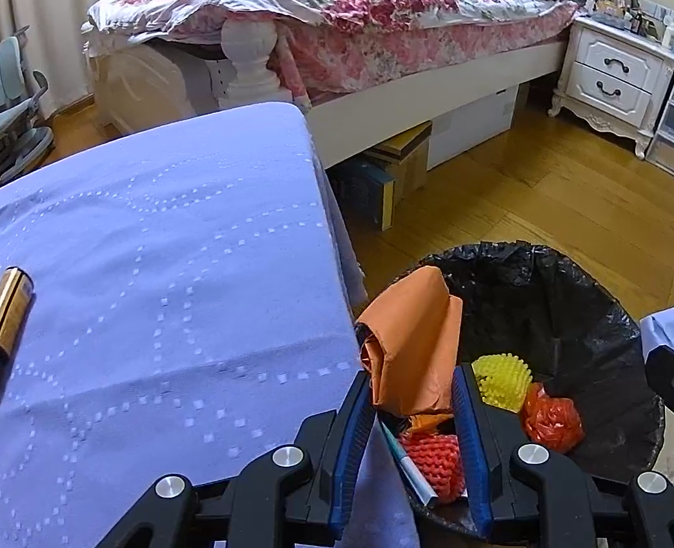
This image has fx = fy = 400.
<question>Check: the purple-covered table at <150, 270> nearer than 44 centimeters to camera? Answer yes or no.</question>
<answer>yes</answer>
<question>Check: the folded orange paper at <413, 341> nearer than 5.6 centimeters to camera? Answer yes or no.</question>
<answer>no</answer>
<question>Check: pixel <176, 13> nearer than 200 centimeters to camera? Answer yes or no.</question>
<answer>yes</answer>
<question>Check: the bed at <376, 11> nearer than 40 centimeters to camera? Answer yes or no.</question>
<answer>no</answer>
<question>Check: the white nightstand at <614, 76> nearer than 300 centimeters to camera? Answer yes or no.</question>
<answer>yes</answer>
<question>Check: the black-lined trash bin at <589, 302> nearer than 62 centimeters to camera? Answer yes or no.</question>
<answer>yes</answer>
